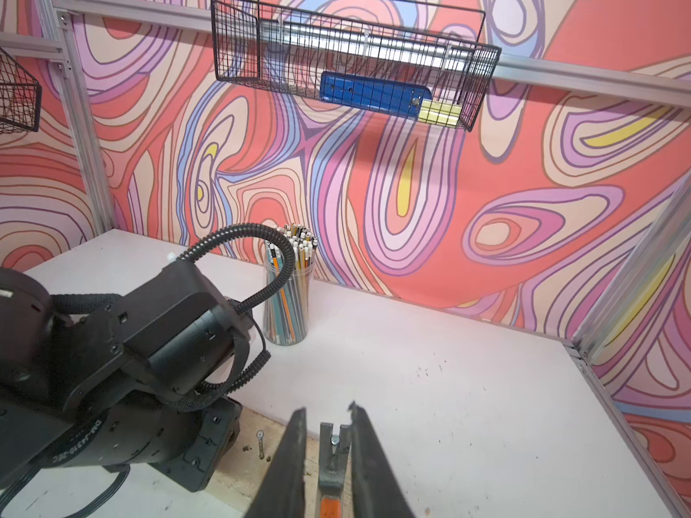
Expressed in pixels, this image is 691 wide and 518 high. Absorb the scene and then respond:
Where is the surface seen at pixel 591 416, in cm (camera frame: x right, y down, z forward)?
(40.6, 24.4, 50.0)

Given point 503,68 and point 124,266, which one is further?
point 124,266

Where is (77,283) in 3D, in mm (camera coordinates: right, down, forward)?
(-539, 46, 557)

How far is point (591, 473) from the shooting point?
1.375ft

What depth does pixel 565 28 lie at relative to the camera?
46.9 centimetres

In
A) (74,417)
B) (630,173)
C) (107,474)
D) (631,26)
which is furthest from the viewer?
(630,173)

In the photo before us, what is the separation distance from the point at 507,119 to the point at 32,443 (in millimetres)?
685

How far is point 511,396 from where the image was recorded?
1.671 ft

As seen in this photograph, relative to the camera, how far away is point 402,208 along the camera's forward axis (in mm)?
636

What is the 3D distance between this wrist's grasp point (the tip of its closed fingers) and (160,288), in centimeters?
14.9

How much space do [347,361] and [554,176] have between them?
0.505 m

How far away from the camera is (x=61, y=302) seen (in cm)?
18.1

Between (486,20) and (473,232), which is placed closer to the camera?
(486,20)

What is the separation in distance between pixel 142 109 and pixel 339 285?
0.578 meters

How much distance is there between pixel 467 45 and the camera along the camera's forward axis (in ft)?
1.617

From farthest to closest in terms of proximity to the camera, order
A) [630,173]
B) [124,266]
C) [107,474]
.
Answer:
[124,266]
[630,173]
[107,474]

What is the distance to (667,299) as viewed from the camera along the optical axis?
1.755 ft

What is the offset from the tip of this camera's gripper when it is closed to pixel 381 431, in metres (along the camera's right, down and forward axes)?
(0.055, 0.178, 0.320)

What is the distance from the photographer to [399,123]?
0.574 meters

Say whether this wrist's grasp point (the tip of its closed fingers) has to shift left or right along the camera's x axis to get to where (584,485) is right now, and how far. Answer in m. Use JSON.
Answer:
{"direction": "right", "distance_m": 0.323}

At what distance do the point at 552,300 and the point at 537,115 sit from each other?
0.370 metres

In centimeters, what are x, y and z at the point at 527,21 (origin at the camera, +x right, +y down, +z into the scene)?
(28.6, -34.9, 47.2)

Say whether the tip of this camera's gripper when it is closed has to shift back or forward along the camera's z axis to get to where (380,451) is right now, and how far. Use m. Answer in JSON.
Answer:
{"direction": "back", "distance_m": 0.020}

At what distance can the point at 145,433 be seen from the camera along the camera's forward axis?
19.6 cm

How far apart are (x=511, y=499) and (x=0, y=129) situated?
36.59 inches

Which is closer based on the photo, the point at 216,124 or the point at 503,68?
the point at 503,68

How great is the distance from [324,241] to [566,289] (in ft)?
1.774
